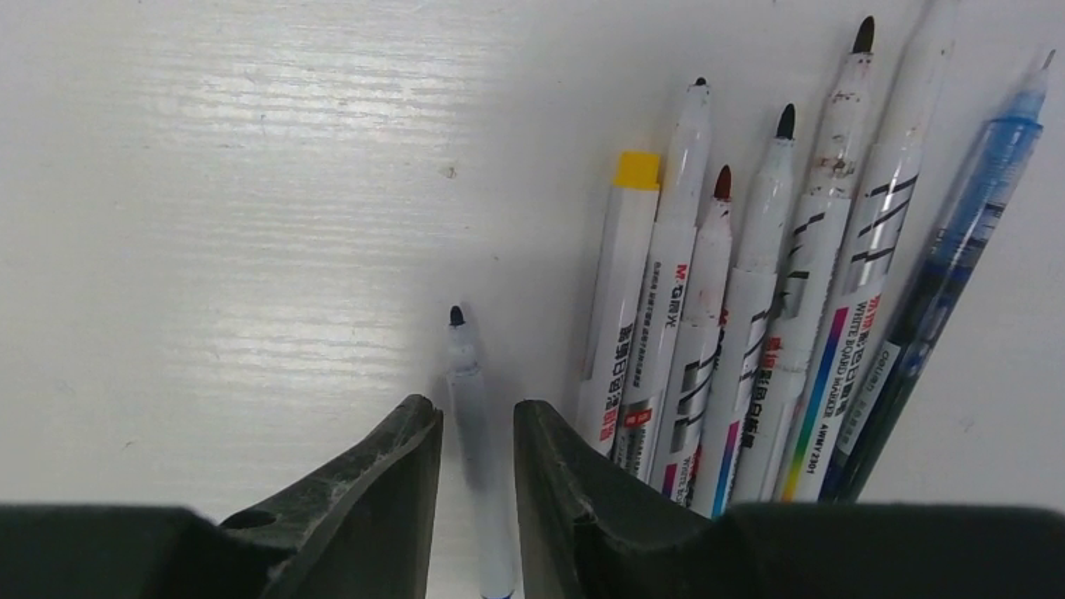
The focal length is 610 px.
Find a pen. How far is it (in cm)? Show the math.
Position in the image: (1003, 150)
Edges: (920, 266), (964, 288)
Size in the image = √((964 − 920)² + (288 − 266)²) = 49 px
True size ≈ 1.1 cm
Depth = focal length × true size / size in the image = 610 × 1.1 / 49 = 13.7 cm
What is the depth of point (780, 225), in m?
0.14
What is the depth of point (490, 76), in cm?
13.3
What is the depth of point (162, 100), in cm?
13.7
